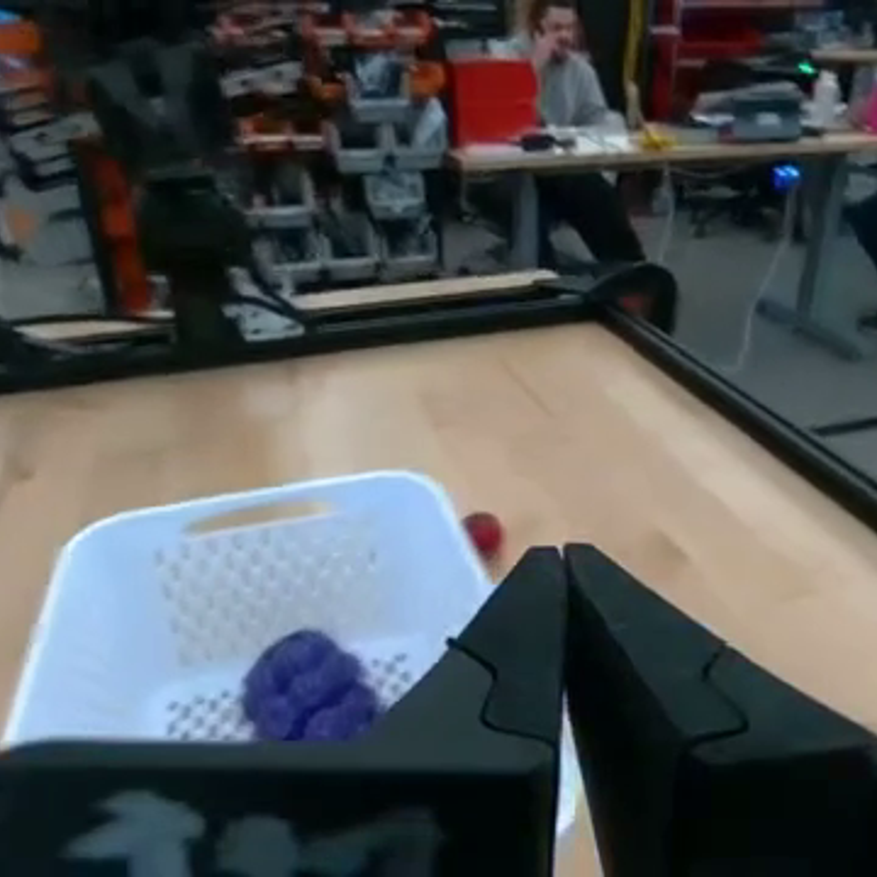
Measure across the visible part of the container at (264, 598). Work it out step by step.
Real size ~ 15.0 cm
Opposite edges: (25, 653), (487, 576)
Size in the image = sqrt((487 - 25)**2 + (653 - 576)**2) = 468 px
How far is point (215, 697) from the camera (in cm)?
34.2
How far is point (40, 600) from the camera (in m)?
0.41
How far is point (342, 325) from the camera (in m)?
0.72
